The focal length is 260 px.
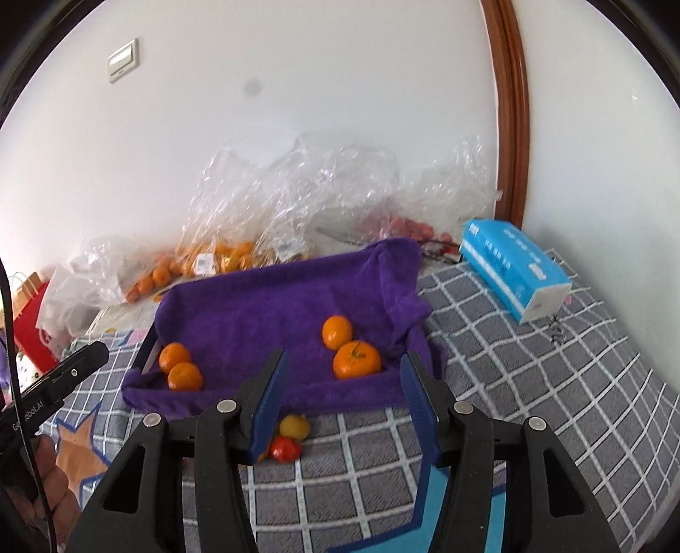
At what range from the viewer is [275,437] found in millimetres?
185

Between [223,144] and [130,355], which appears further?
[223,144]

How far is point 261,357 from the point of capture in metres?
0.270

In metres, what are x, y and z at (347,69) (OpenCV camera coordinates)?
(0.004, -0.398, 0.348)

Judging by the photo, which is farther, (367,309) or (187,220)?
(187,220)

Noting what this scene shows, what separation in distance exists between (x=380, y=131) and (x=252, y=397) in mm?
490

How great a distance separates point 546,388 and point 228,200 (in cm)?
51.8

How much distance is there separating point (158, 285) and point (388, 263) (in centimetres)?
43.3

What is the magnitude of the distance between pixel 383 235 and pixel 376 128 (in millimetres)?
220

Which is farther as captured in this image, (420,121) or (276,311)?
(420,121)

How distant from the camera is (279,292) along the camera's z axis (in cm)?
36.0

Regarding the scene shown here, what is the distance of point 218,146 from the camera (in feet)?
1.305

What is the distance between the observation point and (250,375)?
251 mm

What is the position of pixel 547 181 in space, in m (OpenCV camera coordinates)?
(0.412, -0.220, 0.381)

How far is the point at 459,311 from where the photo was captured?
0.290m

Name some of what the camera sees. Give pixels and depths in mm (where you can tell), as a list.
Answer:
- yellow fruit [294, 426]: 190 mm
- purple towel [272, 306]: 338 mm
- blue tissue pack [514, 268]: 252 mm
- red paper bag [30, 322]

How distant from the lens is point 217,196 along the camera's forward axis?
393 mm

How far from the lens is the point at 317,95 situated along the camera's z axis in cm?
37.4
